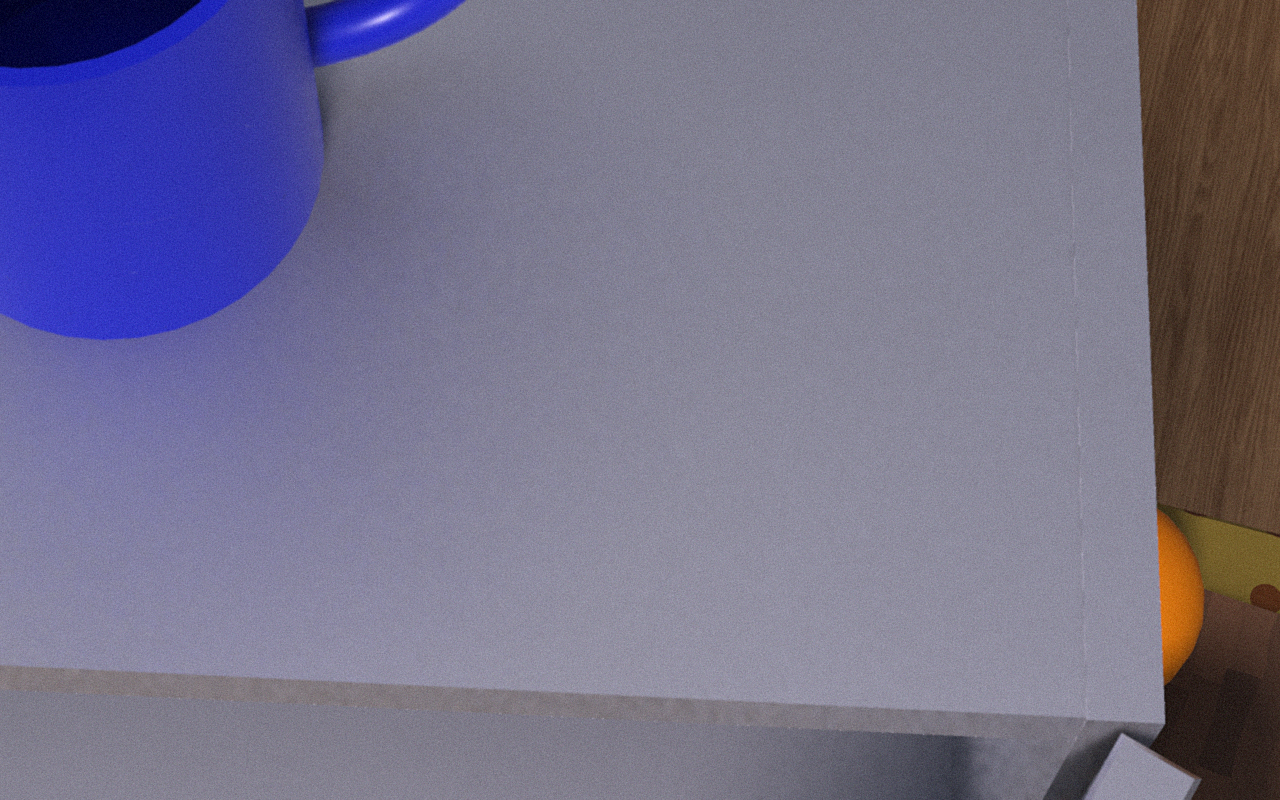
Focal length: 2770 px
Of the two, point [79, 50] and point [1259, 227], the one nearest the camera is point [79, 50].
The picture puts point [1164, 273] at a depth of 200.4cm.
The distance between the lens and point [657, 111] is 47.4cm.
The range from the camera to point [1134, 639] is 43.6cm.
